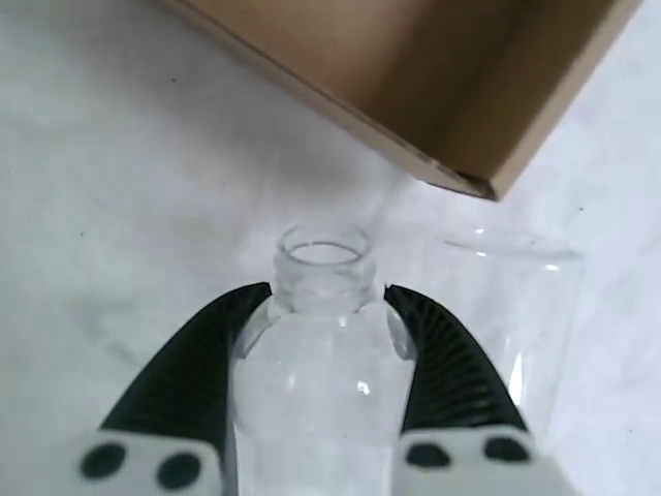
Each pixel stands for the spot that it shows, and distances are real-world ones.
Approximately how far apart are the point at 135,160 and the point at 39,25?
0.04 metres

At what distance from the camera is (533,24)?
0.424 ft

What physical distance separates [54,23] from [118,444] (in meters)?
0.12

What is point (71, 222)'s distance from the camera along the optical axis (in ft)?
0.46

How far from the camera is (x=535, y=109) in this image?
0.10 m

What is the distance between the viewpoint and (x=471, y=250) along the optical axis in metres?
0.15

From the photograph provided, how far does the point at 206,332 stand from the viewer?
0.11 meters

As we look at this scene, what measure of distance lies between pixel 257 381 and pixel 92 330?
0.07m

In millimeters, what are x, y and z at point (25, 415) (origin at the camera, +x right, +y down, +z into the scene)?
(-100, 53, 147)

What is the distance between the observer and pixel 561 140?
0.15 meters

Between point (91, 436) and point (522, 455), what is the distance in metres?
0.07

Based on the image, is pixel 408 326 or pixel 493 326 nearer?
pixel 408 326

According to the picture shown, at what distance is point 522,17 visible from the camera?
13.8 centimetres

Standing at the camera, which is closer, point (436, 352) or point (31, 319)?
point (436, 352)

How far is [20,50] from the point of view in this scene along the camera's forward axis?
5.12 inches

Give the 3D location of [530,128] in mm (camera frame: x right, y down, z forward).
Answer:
(39, -24, 95)

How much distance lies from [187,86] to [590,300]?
0.14 m

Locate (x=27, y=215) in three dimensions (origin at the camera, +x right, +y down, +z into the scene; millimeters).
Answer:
(-92, -10, 138)

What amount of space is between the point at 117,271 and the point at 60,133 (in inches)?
1.68

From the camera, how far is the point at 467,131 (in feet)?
0.41
